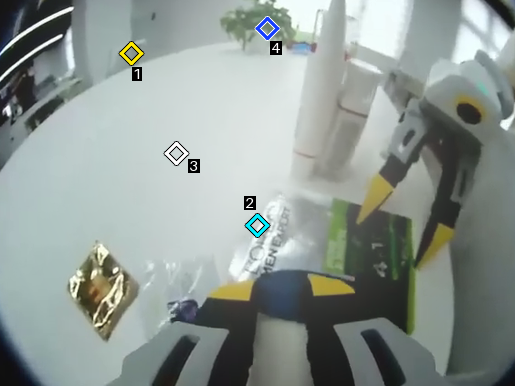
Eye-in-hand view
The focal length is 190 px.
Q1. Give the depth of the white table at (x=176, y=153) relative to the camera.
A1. 218mm

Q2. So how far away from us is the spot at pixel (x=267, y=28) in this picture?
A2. 644mm

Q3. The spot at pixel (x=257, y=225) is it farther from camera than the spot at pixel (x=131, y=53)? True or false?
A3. False

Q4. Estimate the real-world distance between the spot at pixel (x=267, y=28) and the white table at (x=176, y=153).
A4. 829mm

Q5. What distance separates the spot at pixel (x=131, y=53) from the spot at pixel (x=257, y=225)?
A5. 1279mm

